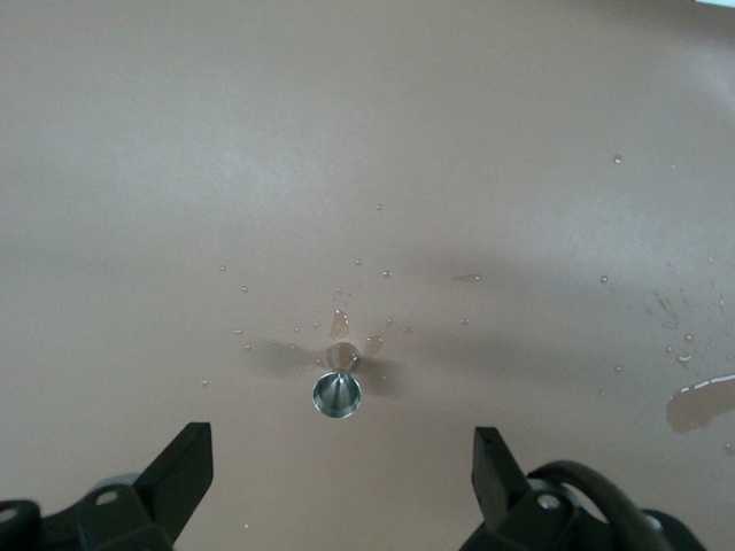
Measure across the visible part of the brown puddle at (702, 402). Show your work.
True span: about 5.4 cm
Opposite edges: (696, 384), (709, 423)
Span in pixels = sqrt((709 - 696)^2 + (423 - 384)^2) = 41 px
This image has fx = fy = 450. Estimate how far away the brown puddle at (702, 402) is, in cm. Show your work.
Distance from the camera = focal length * true span / span in pixels = 450 * 5.4 / 41 = 59.3 cm
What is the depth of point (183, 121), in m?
0.509
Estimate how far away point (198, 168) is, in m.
0.517
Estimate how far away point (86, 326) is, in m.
0.545
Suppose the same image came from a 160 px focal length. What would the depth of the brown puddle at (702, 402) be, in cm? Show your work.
Distance from the camera = focal length * true span / span in pixels = 160 * 5.4 / 41 = 21.1 cm
